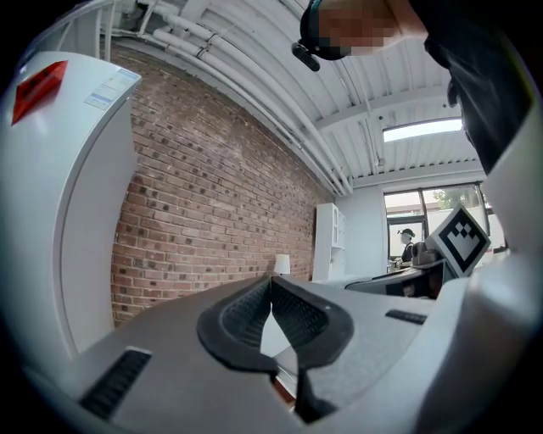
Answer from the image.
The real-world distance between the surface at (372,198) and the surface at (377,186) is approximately 0.3 meters.
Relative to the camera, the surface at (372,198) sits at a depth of 2.5 meters.
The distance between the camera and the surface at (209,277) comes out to 0.8 meters.
